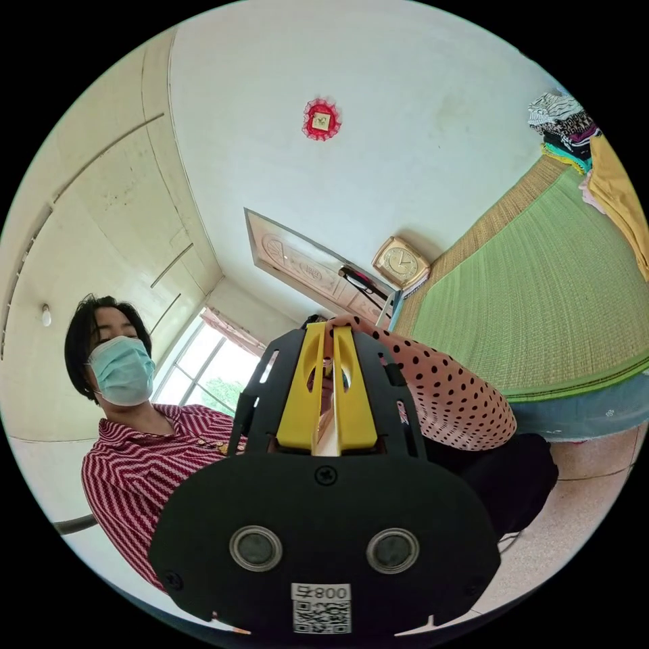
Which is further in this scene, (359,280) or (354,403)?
(359,280)

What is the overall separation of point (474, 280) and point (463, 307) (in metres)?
0.147

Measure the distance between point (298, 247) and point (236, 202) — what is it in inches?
34.64

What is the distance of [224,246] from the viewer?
8.745ft

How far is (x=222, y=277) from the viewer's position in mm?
3787

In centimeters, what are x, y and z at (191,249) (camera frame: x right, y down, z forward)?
(-221.7, -129.7, 247.5)

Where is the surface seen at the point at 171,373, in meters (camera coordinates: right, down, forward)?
(-3.614, 1.009, 3.456)

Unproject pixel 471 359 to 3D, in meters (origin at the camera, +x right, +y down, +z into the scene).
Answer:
(0.429, 0.089, 0.477)

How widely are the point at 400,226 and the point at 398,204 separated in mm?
162

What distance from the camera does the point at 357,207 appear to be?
3.838 feet

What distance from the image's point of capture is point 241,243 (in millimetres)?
2351

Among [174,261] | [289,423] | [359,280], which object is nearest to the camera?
[289,423]

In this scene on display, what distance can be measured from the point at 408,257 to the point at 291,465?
1432 millimetres

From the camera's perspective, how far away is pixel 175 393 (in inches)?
132.47

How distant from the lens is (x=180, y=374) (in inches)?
137.23

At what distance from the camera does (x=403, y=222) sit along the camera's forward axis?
109.5 cm

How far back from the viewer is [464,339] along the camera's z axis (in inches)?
22.18

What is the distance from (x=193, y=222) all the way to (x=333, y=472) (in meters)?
3.334

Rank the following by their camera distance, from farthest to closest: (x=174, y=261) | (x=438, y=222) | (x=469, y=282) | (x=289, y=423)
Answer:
1. (x=174, y=261)
2. (x=438, y=222)
3. (x=469, y=282)
4. (x=289, y=423)

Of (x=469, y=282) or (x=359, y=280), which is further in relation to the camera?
(x=359, y=280)

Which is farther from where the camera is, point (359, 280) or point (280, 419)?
point (359, 280)

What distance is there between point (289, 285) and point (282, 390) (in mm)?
2744

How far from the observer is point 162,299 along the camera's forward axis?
2.455 metres
